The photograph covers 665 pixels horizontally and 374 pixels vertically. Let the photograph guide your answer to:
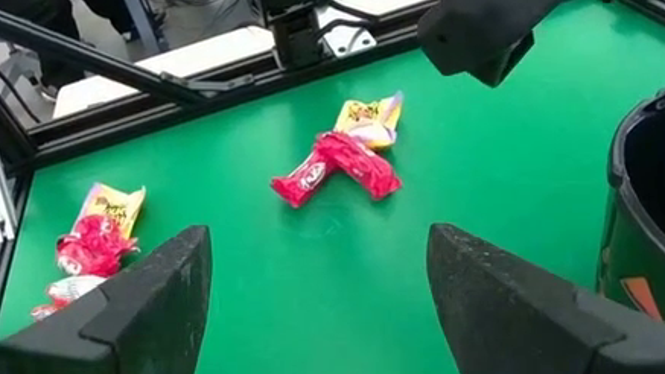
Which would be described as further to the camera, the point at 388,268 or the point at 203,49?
the point at 203,49

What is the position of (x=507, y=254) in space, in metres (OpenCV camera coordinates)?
(0.031, 0.012, 0.094)

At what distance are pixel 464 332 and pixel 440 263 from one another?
0.55 inches

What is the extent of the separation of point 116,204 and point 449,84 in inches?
14.57

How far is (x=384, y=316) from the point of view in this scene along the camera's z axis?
0.369m

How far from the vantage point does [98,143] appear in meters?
0.559

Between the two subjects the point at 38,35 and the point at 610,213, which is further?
the point at 38,35

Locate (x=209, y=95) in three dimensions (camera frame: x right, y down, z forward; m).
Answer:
(-0.146, -0.109, 0.568)

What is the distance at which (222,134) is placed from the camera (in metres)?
0.546

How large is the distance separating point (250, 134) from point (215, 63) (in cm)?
17.6

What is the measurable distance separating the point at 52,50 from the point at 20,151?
13.7cm

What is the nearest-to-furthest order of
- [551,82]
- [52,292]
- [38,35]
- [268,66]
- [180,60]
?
[52,292] < [38,35] < [551,82] < [268,66] < [180,60]

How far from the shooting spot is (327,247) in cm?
41.9

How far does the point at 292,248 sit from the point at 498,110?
0.812ft

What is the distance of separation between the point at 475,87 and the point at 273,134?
0.218 meters

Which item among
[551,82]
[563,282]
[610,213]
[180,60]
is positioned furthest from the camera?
[180,60]

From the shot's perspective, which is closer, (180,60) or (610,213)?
(610,213)

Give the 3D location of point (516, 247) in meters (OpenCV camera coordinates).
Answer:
(0.138, 0.045, 0.395)

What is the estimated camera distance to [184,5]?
2555 millimetres

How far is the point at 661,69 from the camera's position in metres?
0.510

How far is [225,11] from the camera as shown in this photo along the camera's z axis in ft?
7.955

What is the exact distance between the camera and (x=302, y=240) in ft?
1.397

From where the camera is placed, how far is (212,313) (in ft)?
1.275
